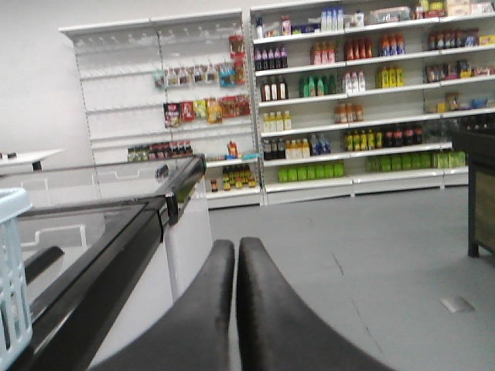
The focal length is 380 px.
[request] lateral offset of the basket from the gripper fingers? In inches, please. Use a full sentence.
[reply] The horizontal offset in the image from the tool tip to the basket is 8.1 inches left.
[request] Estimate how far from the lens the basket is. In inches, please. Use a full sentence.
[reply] In this image, the depth of the basket is roughly 14.3 inches.
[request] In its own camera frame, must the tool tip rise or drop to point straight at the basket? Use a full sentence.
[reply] In image space, the end effector points at the basket after moving down.
